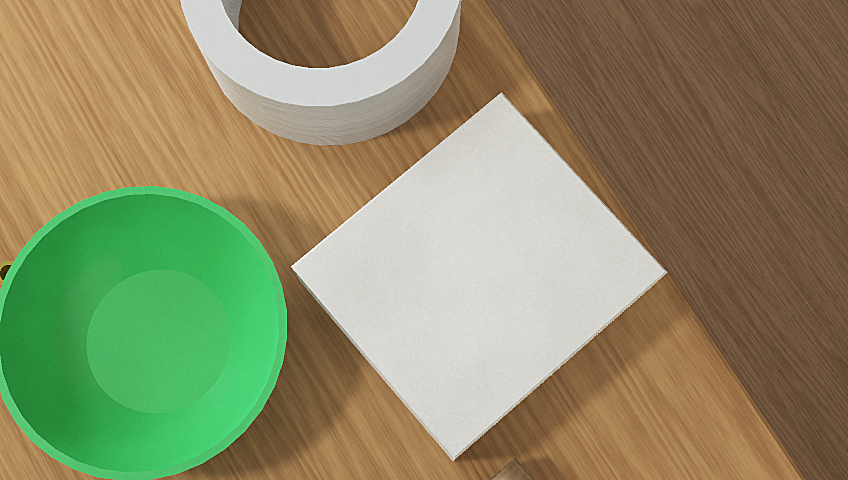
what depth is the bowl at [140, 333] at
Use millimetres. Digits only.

442

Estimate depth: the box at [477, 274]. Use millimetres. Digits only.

416

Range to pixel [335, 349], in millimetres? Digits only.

444

